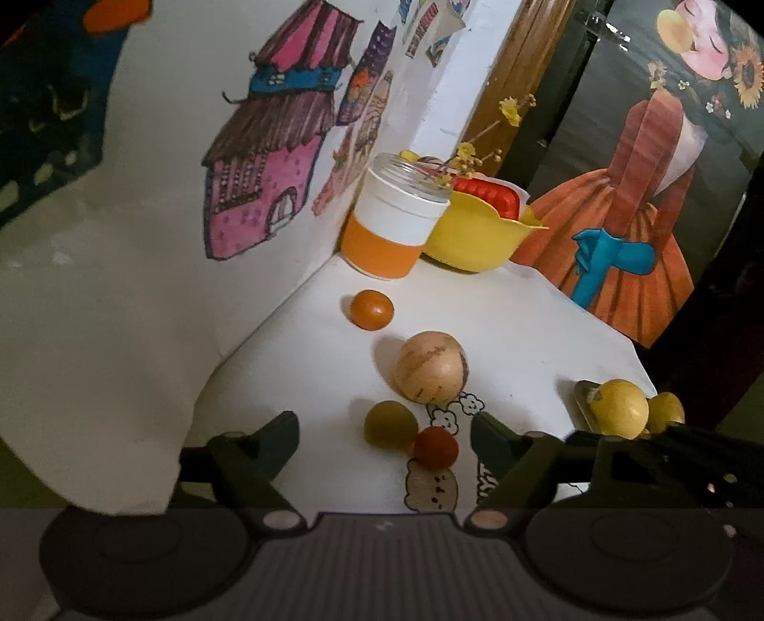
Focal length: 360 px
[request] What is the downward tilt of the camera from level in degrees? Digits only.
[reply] 31
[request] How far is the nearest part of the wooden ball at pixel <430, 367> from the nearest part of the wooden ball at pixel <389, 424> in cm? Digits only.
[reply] 2.6
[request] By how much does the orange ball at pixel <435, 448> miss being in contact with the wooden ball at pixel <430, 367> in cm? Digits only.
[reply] 2.7
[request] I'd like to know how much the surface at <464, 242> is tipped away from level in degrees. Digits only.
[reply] 70
